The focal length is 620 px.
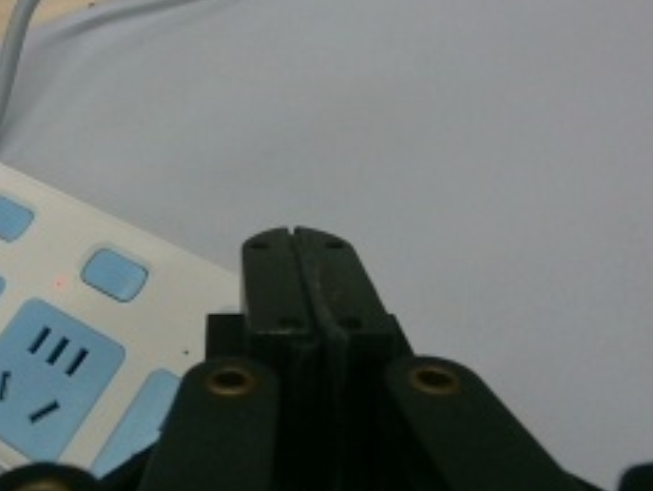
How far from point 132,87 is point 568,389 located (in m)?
0.184

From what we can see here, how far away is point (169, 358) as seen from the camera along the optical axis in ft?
0.498

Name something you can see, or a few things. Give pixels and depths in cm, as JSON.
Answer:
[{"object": "blue button", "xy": [112, 275], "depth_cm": 16.3}]

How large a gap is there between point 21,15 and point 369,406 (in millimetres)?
219

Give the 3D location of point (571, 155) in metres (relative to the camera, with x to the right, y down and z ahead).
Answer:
(0.081, -0.030, 0.220)

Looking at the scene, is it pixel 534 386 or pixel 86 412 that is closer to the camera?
pixel 86 412

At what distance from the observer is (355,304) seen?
0.089 meters

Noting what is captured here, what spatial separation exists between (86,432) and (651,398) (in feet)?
0.491

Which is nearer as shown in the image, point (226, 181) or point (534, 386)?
point (534, 386)

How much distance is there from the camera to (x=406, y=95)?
233 mm

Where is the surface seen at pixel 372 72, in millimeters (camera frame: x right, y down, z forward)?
(16, -65, 238)

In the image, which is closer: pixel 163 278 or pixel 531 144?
pixel 163 278

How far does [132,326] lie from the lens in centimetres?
15.6

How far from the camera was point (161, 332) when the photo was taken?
0.509 feet

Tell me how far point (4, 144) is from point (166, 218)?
0.077 metres

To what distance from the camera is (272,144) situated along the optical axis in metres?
0.222

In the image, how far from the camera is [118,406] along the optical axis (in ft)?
0.478

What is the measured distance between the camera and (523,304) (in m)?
0.194
